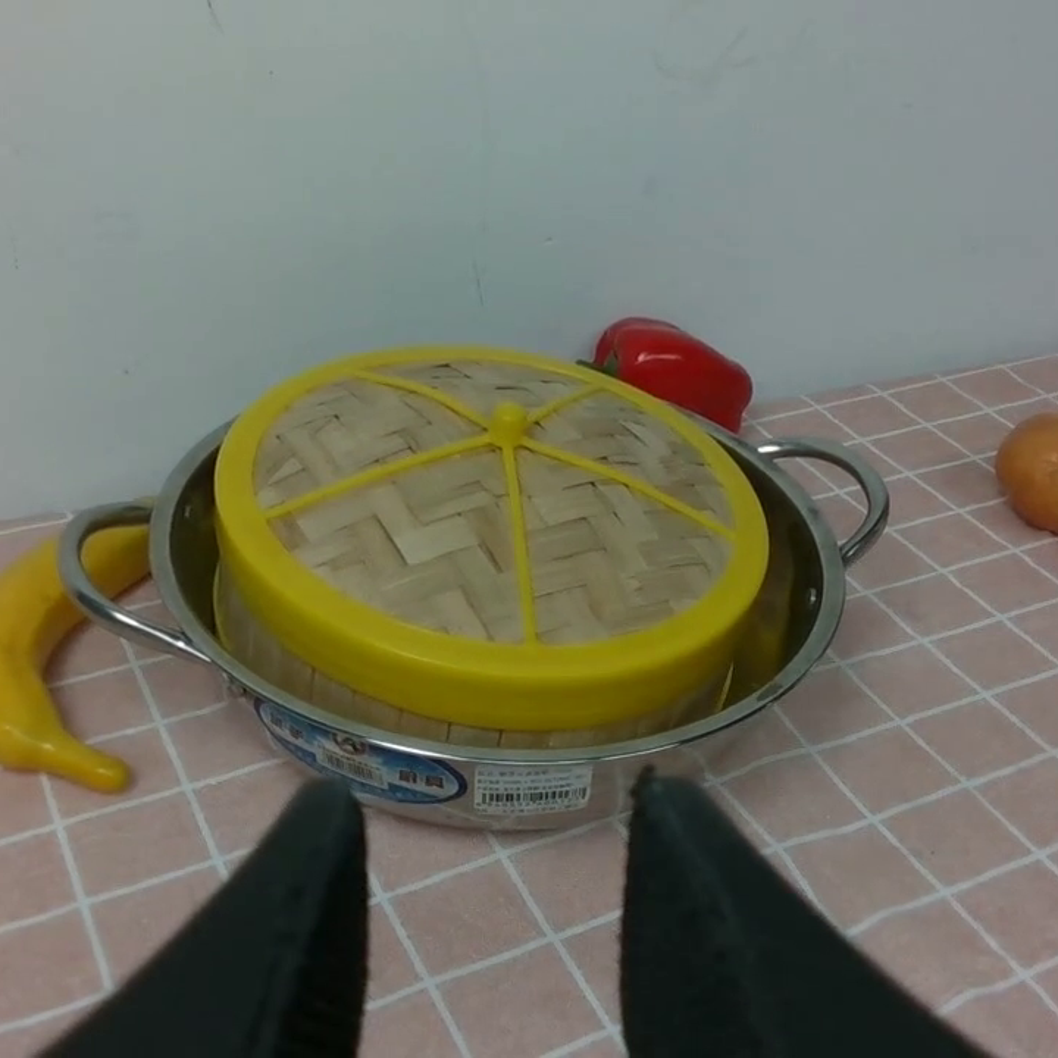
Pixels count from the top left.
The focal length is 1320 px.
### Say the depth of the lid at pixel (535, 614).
In this image, the depth of the lid at pixel (535, 614) is roughly 0.456 metres.

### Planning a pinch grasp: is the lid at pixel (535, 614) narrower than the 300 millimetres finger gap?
yes

